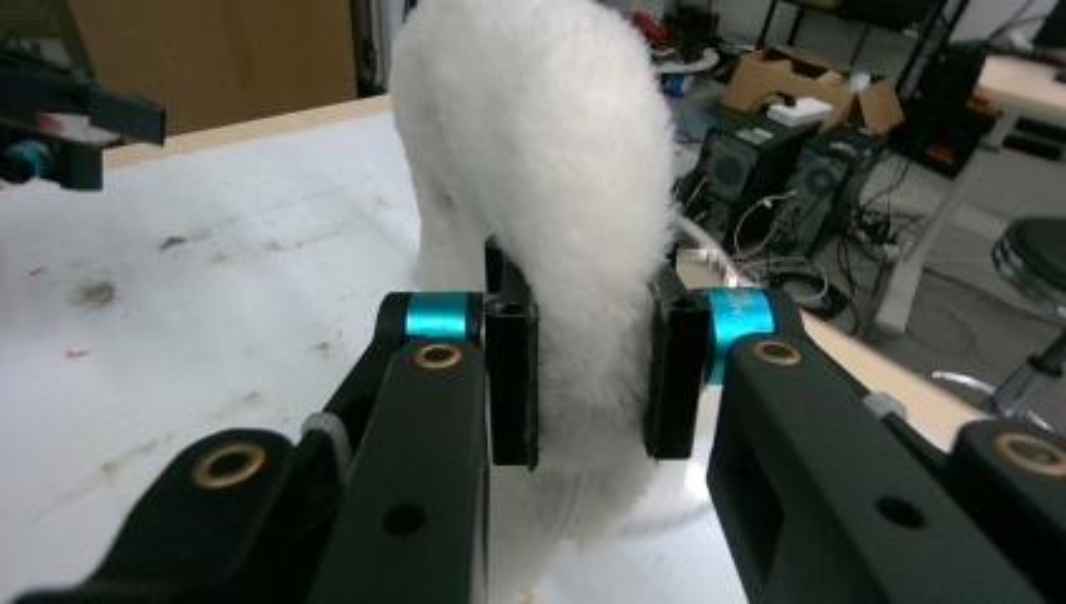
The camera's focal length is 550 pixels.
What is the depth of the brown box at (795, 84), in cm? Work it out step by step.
Physical size ≈ 70.1 cm
Endpoints: (736, 72), (898, 106)
Size in pixels = √((898 − 736)² + (106 − 72)²) = 166 px
Depth = focal length × physical size / size in pixels = 550 × 70.1 / 166 = 232.3 cm
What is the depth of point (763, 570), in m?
0.067
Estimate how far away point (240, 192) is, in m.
0.466
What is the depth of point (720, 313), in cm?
8.9
